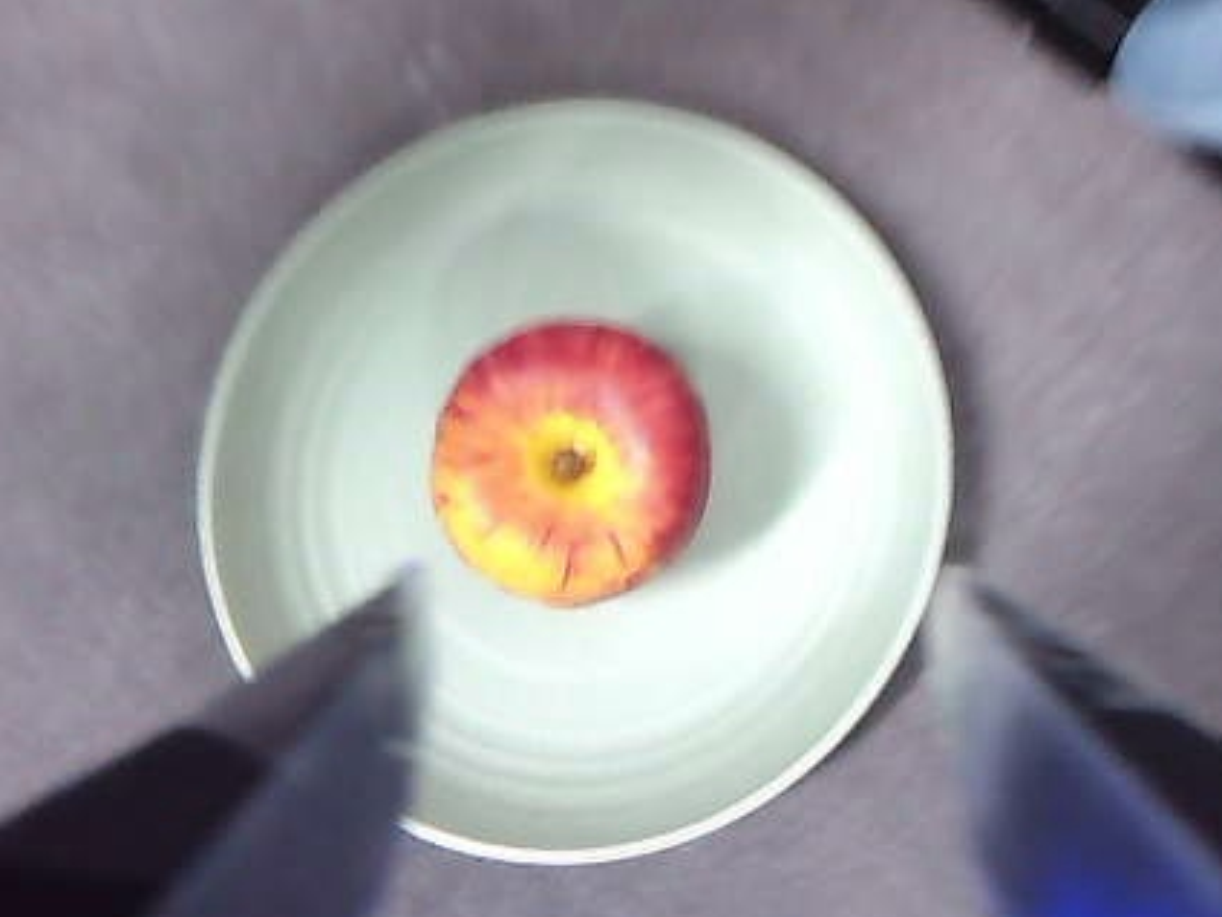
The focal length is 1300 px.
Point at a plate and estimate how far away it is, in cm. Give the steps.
Position in the image: (618, 728)
Edges: (316, 220), (850, 726)
Span in the image = √((850 - 316)² + (726 - 220)²) = 736 px
Actual span ≈ 19.4 cm
Distance = focal length · actual span / span in the image = 1300 · 19.4 / 736 = 34.3 cm
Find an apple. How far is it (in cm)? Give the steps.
Position in the image: (572, 439)
Edges: (570, 321), (570, 604)
Span in the image = 604 - 321 = 283 px
Actual span ≈ 6.6 cm
Distance = focal length · actual span / span in the image = 1300 · 6.6 / 283 = 30.3 cm
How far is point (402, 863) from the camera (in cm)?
34.1
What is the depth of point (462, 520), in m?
0.297
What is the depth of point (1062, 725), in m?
0.099
